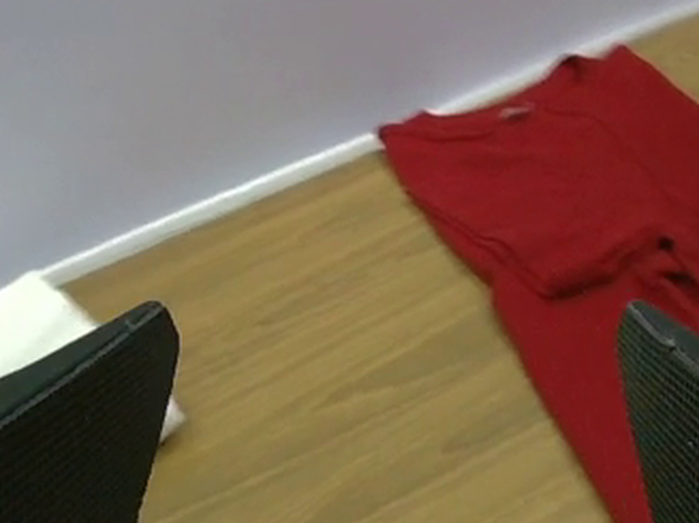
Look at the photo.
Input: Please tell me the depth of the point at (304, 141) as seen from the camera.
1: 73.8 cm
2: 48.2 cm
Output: 1
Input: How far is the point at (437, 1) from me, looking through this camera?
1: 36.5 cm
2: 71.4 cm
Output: 2
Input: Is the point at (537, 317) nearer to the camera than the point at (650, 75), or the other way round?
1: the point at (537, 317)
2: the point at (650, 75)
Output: 1
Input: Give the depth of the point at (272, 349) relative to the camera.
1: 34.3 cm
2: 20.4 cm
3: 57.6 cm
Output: 3
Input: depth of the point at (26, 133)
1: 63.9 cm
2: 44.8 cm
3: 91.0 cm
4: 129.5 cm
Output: 1
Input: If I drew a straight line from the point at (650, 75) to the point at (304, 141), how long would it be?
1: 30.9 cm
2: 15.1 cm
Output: 1
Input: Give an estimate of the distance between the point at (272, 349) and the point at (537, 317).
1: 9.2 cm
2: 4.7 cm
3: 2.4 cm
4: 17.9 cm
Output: 4
